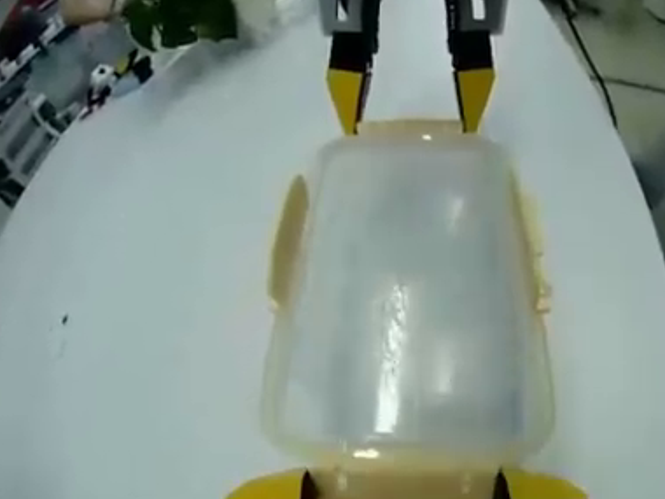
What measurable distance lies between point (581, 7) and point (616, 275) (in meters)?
3.256

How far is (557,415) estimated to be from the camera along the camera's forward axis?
0.171 m

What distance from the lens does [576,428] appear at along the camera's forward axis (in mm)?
163

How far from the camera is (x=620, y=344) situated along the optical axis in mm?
179

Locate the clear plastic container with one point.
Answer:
[403, 316]

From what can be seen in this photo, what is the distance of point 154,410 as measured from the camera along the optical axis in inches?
9.98

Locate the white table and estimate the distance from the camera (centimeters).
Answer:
(132, 333), 30.4 centimeters

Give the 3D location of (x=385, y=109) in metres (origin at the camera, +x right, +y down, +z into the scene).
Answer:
(0.051, -0.149, 0.371)

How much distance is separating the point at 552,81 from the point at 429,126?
10.41 inches

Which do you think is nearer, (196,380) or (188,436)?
(188,436)

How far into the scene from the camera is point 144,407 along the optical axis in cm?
25.8

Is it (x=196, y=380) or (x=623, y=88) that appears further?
(x=623, y=88)

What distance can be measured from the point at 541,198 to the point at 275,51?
49.0 cm

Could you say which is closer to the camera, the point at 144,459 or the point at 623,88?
the point at 144,459

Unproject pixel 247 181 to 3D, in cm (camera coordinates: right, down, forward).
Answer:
(-8.6, -6.9, 36.4)

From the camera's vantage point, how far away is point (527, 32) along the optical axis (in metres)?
0.424

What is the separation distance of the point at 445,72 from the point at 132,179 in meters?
0.424

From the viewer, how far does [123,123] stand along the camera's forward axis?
0.613 meters

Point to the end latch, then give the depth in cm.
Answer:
(403, 491), 9.9 cm

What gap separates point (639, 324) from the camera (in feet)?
0.592
